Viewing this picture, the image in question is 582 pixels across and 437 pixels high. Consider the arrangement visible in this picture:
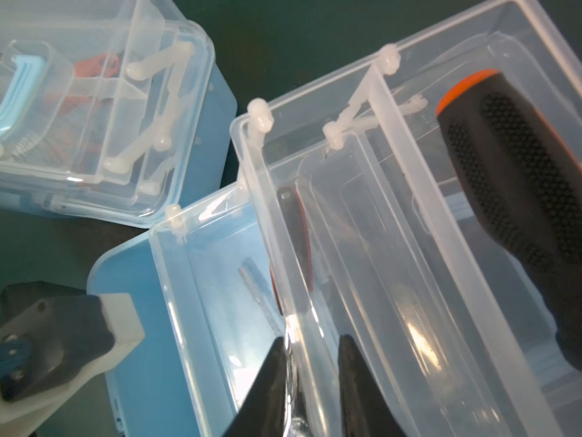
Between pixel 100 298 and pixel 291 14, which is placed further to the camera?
pixel 291 14

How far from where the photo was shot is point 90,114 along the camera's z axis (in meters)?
0.166

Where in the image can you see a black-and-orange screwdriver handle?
[525,211]

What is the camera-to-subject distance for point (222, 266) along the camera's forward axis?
9.63 inches

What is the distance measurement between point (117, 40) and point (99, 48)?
1.3cm

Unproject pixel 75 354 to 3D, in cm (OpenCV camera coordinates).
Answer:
(-10.1, 5.9, 11.9)

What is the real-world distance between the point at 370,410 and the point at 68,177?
0.199 meters

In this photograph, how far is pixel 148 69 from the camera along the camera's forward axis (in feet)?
0.562

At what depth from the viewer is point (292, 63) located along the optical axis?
0.886ft

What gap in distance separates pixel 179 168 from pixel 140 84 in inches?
2.25

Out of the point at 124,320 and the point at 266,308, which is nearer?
the point at 124,320

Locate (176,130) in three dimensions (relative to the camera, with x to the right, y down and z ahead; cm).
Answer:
(-8.5, -6.1, 18.6)

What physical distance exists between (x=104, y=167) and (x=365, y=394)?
0.182 m

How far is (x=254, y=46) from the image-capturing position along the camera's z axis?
0.923 feet

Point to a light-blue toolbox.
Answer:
(64, 113)

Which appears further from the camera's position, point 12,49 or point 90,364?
point 12,49

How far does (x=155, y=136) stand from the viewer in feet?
0.572

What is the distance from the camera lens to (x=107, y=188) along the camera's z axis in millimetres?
169

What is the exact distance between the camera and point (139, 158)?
17.4cm
